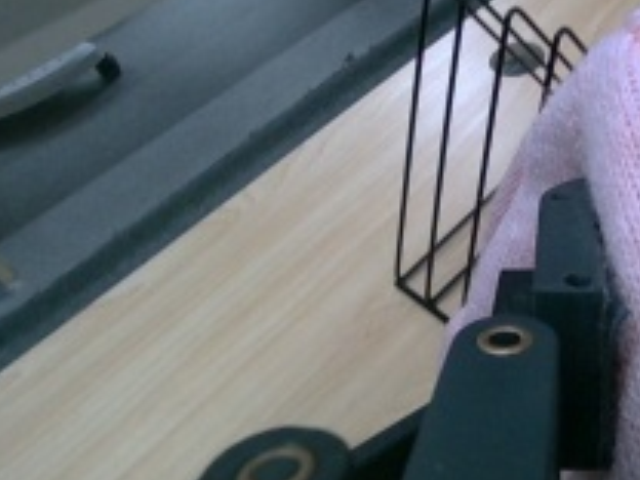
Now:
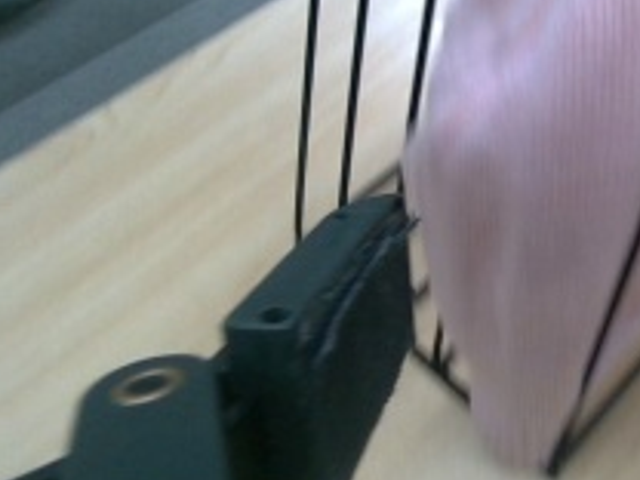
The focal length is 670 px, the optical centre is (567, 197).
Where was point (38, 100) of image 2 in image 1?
[112, 175]
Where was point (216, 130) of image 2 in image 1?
[327, 203]
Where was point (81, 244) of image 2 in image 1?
[244, 289]
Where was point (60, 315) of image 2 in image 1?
[239, 337]
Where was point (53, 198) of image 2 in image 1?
[219, 258]
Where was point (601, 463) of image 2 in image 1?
hidden
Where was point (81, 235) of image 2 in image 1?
[243, 282]
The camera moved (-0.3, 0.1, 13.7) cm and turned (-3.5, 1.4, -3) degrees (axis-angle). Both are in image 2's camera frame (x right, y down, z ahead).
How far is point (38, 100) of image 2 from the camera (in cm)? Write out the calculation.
Same point in image 1: (112, 175)
Lens distortion: too large to triangulate
Estimated depth ≈ 126.3 cm
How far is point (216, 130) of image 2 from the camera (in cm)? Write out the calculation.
Same point in image 1: (327, 203)
Lens distortion: small
Without the rotation = (327, 203) rotated by (3.5, -1.4, 3) degrees = (309, 149)
Disparity in x = 309 − 216 = 93 px
Pixels from centre = 309 − 567 = -258 px
Depth = (focal length × move right − pixels from centre × move ahead) ÷ disparity = (670 × (-0.3) − (-258) × 13.7) ÷ 93 = (-201 − (-3534.6)) ÷ 93 = 3333.6 ÷ 93 = 35.8 cm
